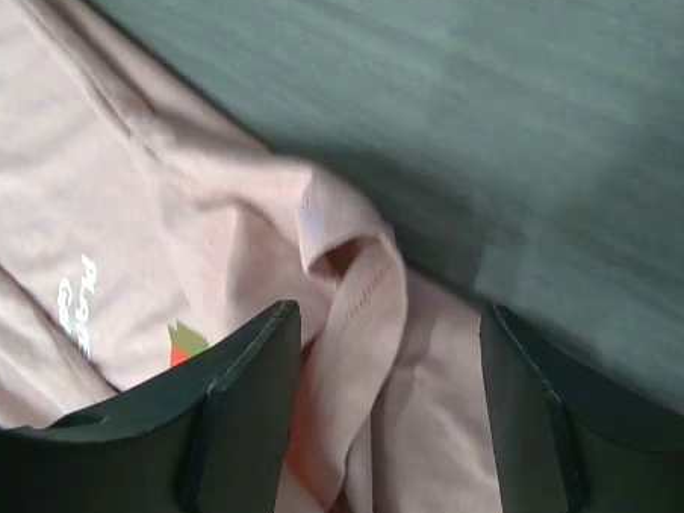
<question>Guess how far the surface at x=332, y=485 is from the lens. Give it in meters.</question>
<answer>Around 0.187 meters.</answer>
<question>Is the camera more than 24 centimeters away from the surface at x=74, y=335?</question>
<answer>Yes.</answer>
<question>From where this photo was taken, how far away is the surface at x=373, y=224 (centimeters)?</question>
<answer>Around 17.0 centimeters.</answer>
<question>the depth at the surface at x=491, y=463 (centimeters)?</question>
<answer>Around 18.1 centimeters.</answer>
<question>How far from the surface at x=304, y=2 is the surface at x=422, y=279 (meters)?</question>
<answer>Around 0.103 meters.</answer>
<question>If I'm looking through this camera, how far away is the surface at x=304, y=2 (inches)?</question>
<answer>Around 8.0 inches.</answer>
